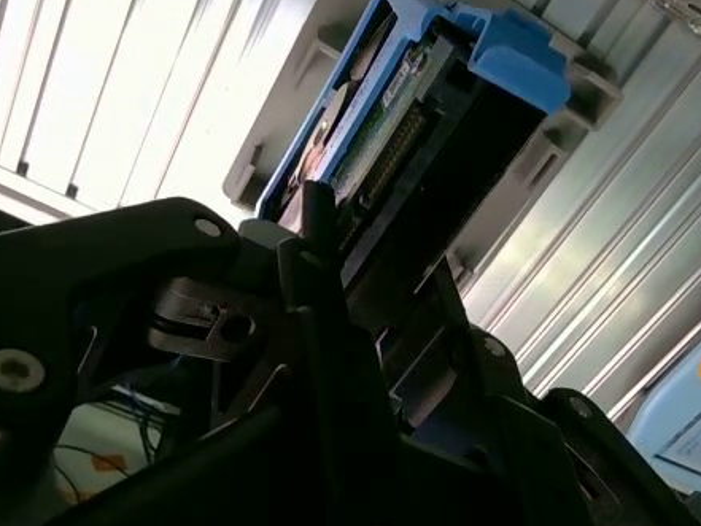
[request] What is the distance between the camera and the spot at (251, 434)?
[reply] 8.1 cm
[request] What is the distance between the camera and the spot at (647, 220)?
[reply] 50.4 cm
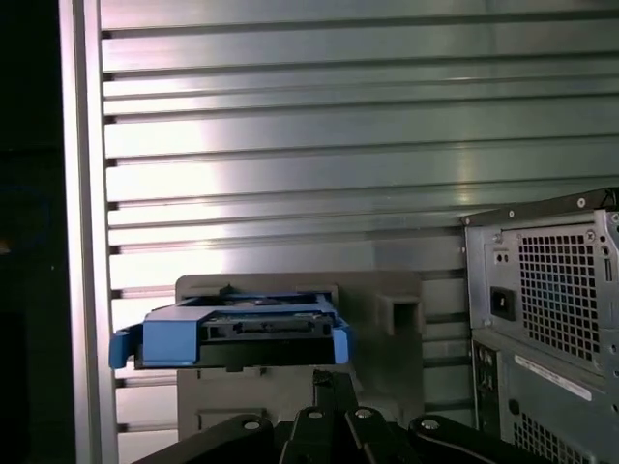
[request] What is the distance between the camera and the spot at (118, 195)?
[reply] 34.5 cm
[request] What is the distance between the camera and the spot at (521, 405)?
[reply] 26.3 cm
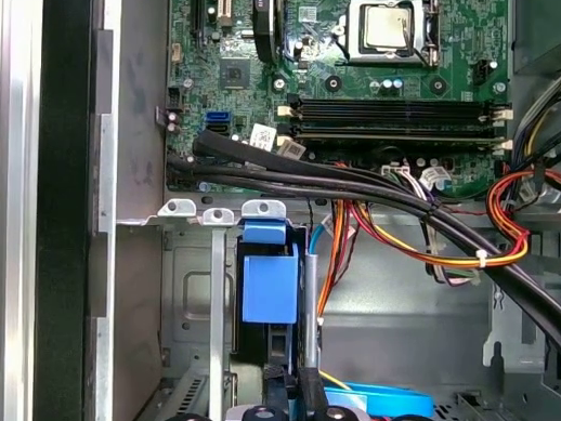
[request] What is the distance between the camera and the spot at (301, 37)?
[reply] 31.1 cm
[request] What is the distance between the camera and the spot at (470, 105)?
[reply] 30.4 cm
